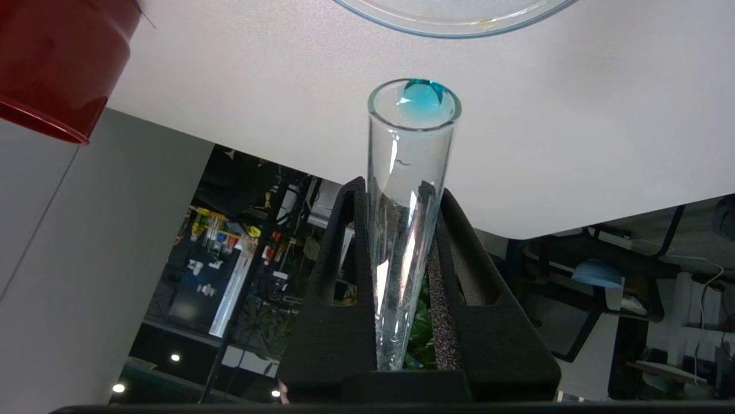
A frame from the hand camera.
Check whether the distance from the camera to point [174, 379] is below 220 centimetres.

no

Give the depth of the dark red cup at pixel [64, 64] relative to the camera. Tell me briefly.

19.1 centimetres, roughly.

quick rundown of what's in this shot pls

A black gripper holds a clear tube with a bit of blue at its rim, near a white surface with a red container and the edge of a round clear dish, with a cluttered room behind.

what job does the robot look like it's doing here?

Handling or pouring from a clear tube

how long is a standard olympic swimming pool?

An Olympic swimming pool is 50 metres long.

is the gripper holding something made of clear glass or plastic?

Yes, it's holding a clear tube between its fingers.

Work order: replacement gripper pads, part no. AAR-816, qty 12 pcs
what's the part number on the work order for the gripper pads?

The part number is AAR-816.

